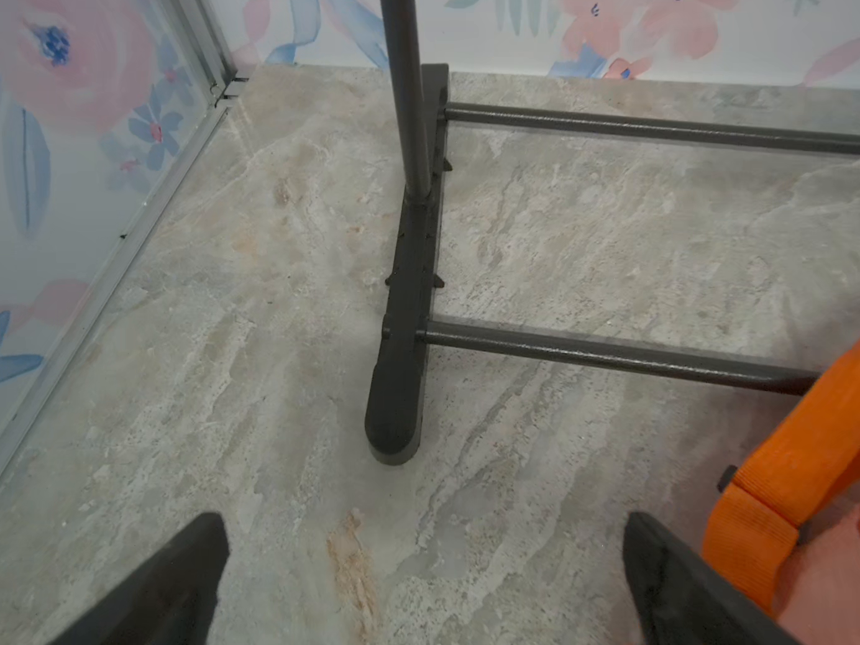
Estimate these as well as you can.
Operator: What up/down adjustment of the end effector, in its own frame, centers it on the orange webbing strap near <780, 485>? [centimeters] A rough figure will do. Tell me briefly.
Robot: It's 6 cm down in the gripper's frame.
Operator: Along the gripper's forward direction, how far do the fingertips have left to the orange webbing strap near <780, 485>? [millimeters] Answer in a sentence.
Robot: In the gripper's forward direction, the gap from the tips to the orange webbing strap near <780, 485> measures 57 mm.
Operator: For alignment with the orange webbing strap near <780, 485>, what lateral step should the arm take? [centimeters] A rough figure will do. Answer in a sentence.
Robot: The lateral shift required before the jaws line up with the orange webbing strap near <780, 485> is 15 cm right.
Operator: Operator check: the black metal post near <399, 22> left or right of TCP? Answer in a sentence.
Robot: Relative to the end effector, the black metal post near <399, 22> falls on the left.
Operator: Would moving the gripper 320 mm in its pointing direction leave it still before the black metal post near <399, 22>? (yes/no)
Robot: No.
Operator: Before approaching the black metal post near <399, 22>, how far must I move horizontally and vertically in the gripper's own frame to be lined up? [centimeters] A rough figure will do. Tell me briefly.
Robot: Move the gripper 1 cm left and 10 cm up.
